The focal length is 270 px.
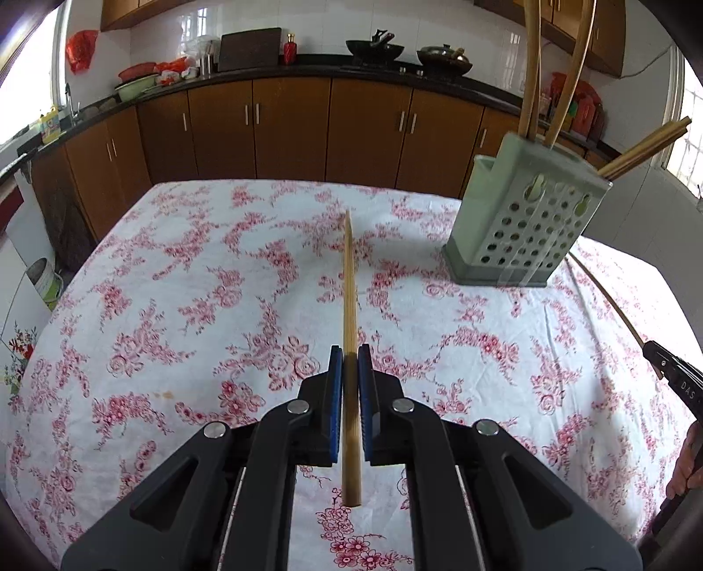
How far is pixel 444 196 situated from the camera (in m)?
1.377

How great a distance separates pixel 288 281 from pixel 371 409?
0.150 metres

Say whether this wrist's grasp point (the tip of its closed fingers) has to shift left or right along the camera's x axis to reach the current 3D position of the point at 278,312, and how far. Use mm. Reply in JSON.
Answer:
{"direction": "left", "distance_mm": 52}

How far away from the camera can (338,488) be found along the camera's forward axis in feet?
0.374

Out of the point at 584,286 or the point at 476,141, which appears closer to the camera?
the point at 584,286

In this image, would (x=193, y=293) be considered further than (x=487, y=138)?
No

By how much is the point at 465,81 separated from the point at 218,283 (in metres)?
1.919

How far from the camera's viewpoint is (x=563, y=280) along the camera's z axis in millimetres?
258

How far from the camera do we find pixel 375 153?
122.2 centimetres

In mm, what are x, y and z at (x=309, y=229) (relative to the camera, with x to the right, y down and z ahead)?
(-41, -54, 259)

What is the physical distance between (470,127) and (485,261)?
123.5cm

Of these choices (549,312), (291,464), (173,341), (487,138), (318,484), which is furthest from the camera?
(487,138)

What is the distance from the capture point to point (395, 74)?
0.949 meters

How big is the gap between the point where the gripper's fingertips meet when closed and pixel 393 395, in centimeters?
4.6

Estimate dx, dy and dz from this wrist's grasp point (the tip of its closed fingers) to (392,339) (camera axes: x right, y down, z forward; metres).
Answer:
(0.029, 0.003, 0.054)

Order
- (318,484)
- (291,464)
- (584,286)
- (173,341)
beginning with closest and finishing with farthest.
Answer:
1. (291,464)
2. (318,484)
3. (173,341)
4. (584,286)

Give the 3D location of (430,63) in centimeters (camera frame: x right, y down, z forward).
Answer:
(41.6, -116.5, 101.7)

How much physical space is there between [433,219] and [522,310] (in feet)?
0.464

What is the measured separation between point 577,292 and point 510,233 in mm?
169

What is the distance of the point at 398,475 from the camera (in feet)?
0.398

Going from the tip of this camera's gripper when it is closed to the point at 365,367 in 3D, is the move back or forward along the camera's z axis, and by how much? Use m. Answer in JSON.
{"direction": "back", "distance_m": 0.029}

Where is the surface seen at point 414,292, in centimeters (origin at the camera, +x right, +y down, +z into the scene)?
(5.2, 0.5, 21.8)

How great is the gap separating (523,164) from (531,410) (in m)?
0.172

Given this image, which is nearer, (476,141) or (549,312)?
(549,312)

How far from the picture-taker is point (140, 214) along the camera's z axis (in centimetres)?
26.1

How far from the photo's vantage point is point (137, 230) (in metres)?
0.237

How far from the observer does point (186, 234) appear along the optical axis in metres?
0.240
